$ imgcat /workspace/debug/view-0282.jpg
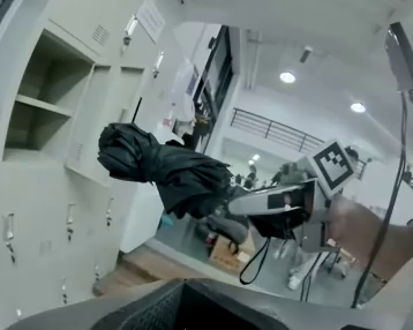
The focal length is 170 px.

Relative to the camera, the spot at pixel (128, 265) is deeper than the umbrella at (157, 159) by 94 cm.
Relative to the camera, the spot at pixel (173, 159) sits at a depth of 25 cm.
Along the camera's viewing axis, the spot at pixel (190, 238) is 190 cm out.
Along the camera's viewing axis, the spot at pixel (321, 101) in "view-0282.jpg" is 551 cm out.
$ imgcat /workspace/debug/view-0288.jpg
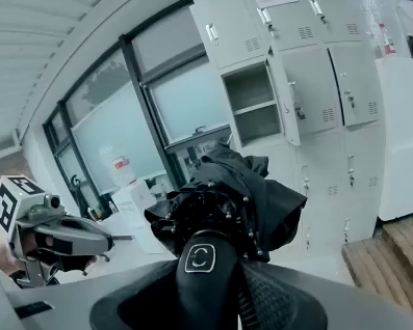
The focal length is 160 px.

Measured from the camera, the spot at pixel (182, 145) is 178 cm away.
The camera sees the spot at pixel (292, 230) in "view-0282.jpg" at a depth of 24 cm.
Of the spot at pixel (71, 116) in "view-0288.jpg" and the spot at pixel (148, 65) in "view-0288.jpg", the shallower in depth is the spot at pixel (148, 65) in "view-0288.jpg".
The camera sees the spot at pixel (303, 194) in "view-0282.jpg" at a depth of 23 cm.
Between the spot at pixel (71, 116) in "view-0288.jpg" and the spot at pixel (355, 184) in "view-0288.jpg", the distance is 377 cm.
